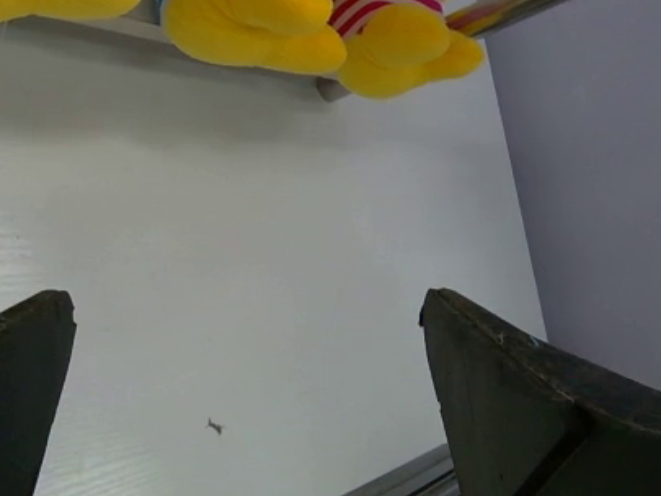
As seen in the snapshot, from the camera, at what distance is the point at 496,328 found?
0.379 feet

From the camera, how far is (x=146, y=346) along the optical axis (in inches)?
13.64

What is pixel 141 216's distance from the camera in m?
0.36

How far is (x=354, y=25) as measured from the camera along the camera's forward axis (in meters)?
0.38

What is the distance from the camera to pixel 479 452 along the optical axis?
0.12m

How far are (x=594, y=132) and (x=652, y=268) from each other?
0.17 metres

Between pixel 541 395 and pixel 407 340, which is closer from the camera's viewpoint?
pixel 541 395

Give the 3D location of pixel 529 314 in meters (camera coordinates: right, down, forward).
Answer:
(0.229, 0.076, 0.763)

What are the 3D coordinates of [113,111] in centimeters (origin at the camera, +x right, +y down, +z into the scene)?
(-12.6, -7.9, 35.8)

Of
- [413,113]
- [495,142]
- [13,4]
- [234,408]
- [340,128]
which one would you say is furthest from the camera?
[495,142]

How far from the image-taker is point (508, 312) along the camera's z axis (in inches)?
28.35

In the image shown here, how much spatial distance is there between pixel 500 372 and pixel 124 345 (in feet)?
0.89

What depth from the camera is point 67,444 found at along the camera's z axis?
0.987 feet

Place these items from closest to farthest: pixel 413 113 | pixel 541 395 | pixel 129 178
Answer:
1. pixel 541 395
2. pixel 129 178
3. pixel 413 113

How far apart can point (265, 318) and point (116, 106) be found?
16.5 cm

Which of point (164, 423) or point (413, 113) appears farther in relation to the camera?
point (413, 113)

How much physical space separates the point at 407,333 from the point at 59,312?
44.0cm

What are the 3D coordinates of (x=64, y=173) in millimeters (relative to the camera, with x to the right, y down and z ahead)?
(-141, -39, 326)

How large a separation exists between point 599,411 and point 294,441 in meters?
0.36

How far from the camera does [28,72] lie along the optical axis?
0.32 metres

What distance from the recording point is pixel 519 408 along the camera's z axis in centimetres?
9.8

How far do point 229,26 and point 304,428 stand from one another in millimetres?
267

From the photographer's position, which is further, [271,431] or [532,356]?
[271,431]
